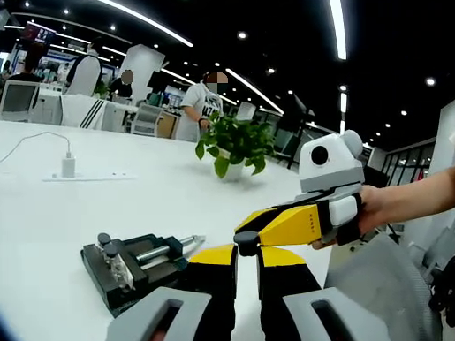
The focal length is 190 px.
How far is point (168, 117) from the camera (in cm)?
411.1
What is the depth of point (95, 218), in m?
0.27
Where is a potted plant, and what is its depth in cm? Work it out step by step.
Pixel: (238, 143)
Endpoints: (199, 141), (265, 155)
Size in pixels = sqrt((265 - 199)^2 + (155 - 141)^2) = 67 px
Physical size ≈ 28.8 cm
Depth = focal length * physical size / size in pixels = 190 * 28.8 / 67 = 81.7 cm
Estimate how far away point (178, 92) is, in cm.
553.8
